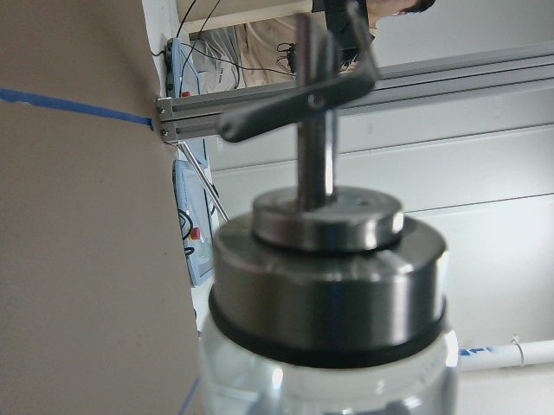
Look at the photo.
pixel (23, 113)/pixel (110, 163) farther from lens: pixel (110, 163)
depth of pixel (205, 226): 1069 mm
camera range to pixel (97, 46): 442 mm
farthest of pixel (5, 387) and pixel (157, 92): pixel (157, 92)
